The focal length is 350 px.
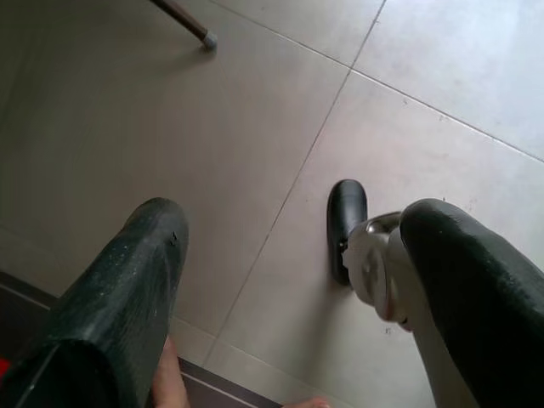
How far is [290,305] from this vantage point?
70.4 centimetres

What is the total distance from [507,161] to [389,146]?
22.7cm

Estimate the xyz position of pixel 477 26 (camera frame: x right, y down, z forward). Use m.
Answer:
(0.378, -0.339, 0.649)

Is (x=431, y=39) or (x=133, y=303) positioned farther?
(x=431, y=39)

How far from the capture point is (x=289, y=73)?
2.220 feet

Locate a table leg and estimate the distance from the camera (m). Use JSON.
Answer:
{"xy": [205, 36], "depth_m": 0.634}

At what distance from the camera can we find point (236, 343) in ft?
2.371

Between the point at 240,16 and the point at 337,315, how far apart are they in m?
0.626

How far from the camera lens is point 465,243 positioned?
0.238 ft

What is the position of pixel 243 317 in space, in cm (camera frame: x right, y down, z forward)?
(-7.1, 23.5, 71.7)

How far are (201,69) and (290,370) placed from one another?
2.107 feet

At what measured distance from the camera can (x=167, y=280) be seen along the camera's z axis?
7.8cm

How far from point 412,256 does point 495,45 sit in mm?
743

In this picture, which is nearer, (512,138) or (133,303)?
(133,303)

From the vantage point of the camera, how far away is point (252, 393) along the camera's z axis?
71.4 centimetres

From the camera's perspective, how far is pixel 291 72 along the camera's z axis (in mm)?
676

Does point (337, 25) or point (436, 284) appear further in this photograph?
point (337, 25)

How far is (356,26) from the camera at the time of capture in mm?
662
